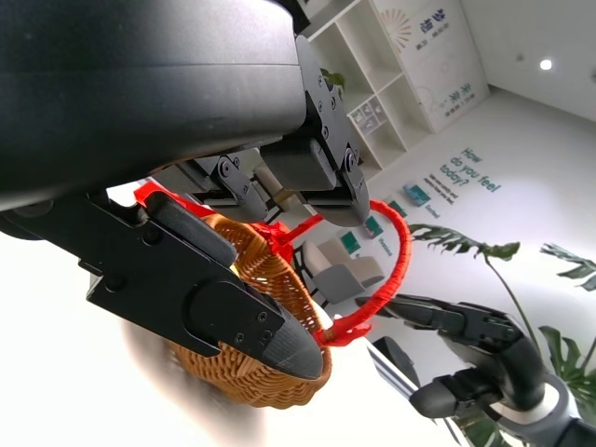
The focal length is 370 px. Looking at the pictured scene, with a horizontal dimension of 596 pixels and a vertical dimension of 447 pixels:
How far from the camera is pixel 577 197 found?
2.693 meters

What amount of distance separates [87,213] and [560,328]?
289.2cm

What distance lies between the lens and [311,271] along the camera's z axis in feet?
10.045

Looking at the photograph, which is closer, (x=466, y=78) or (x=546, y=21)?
(x=546, y=21)

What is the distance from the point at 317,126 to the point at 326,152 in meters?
0.012

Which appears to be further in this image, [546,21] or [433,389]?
[546,21]

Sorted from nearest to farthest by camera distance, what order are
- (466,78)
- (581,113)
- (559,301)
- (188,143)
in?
(188,143)
(559,301)
(581,113)
(466,78)

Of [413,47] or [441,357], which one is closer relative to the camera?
[441,357]

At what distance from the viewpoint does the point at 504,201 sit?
302.7 cm

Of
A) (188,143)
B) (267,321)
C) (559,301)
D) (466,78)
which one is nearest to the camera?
(188,143)

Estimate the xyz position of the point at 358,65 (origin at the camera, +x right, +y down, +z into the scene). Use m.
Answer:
(0.551, -1.555, 3.618)

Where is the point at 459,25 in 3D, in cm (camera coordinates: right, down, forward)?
(144.5, -182.9, 337.5)

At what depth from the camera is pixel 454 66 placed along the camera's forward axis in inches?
141.11

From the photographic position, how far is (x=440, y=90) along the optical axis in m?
3.691

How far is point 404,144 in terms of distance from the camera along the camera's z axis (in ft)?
13.141

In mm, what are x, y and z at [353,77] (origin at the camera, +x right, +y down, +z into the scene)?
(522, -1511, 3810)

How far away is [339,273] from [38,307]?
2.811 meters

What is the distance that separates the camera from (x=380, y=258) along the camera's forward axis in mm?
3487

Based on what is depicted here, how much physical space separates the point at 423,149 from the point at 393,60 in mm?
962

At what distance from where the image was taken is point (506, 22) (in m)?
2.958

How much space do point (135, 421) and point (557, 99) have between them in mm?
3780

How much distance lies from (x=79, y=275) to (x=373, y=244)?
346.3 centimetres

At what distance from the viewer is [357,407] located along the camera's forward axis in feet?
1.867
